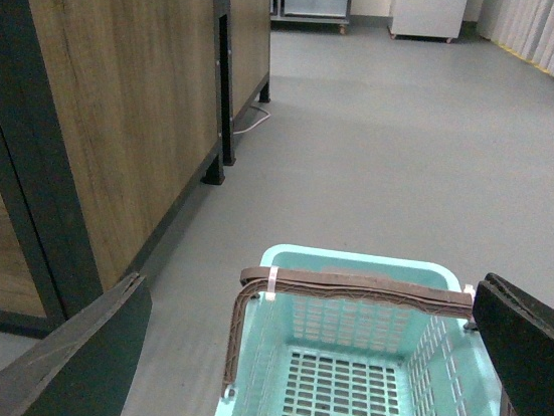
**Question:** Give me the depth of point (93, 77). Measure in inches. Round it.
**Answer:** About 21 in from the camera.

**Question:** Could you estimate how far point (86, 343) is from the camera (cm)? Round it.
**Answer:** Roughly 7 cm from the viewpoint.

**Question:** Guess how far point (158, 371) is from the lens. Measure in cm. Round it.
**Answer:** Depth: 65 cm.

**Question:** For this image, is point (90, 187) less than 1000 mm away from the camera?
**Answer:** Yes

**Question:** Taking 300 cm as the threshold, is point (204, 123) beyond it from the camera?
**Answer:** No

